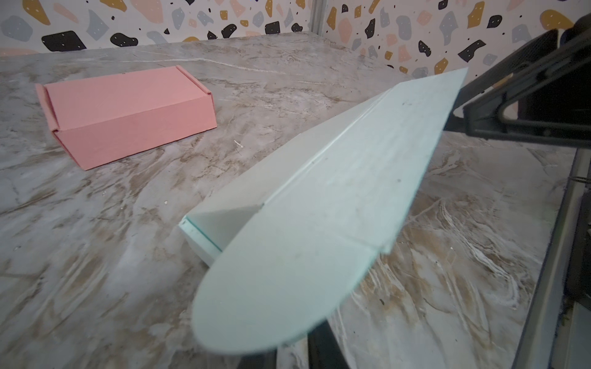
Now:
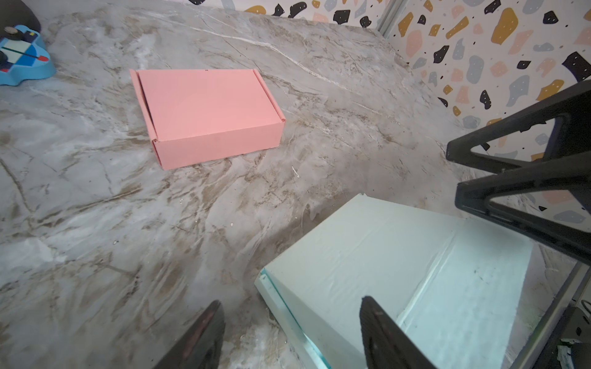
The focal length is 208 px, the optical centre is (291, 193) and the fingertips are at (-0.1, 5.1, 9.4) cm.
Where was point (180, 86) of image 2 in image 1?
[91, 88]
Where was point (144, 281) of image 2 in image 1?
[50, 280]
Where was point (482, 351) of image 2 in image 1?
[412, 140]
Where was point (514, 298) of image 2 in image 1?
[448, 100]
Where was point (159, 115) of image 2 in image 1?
[64, 111]
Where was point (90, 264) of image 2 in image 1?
out of view
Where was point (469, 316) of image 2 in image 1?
[394, 129]
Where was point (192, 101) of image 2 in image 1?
[104, 96]
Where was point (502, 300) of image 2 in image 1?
[435, 104]
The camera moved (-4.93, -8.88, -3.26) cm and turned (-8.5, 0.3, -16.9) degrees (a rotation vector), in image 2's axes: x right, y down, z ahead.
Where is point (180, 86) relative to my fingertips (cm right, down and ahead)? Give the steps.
Match in image 1: (91, 88)
Lens distortion: small
Corrected for the turn = (91, 88) rotated by (8.5, -0.3, 16.9) degrees = (114, -18)
Parallax in y = -18 - 86 = -104 px
Pixels from centre = -18 - 193 = -211 px
Depth = (focal length · move down - pixels from centre · move ahead) / parallax = (208 · (-8.88) - (-211) · (-3.26)) / (-104) = (-1847.04 - 687.86) / (-104) = -2534.9 / (-104) = 24.4 cm
Right of the camera ≈ -13.1 cm
Down from the camera ≈ -11.8 cm
From the fingertips = (right, down, depth) - fingertips = (-13.1, -11.8, 24.4) - (-0.1, 5.1, 9.4) = (-13.0, -16.9, 15.0) cm
Would closing now pinch that exact spot? no
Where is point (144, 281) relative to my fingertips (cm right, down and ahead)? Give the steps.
Match in image 1: (50, 280)
Lens distortion: small
Corrected for the turn = (50, 280) rotated by (8.5, -0.3, 16.9) degrees = (43, 175)
Parallax in y = 175 - 281 = -106 px
Pixels from centre = 175 - 193 = -18 px
Depth = (focal length · move down - pixels from centre · move ahead) / parallax = (208 · (-8.88) - (-18) · (-3.26)) / (-106) = (-1847.04 - 58.68) / (-106) = -1905.72 / (-106) = 18.0 cm
Right of the camera ≈ -12.8 cm
Down from the camera ≈ 7.1 cm
From the fingertips = (right, down, depth) - fingertips = (-12.8, 7.1, 18.0) - (-0.1, 5.1, 9.4) = (-12.7, 2.0, 8.6) cm
Would closing now pinch that exact spot? no
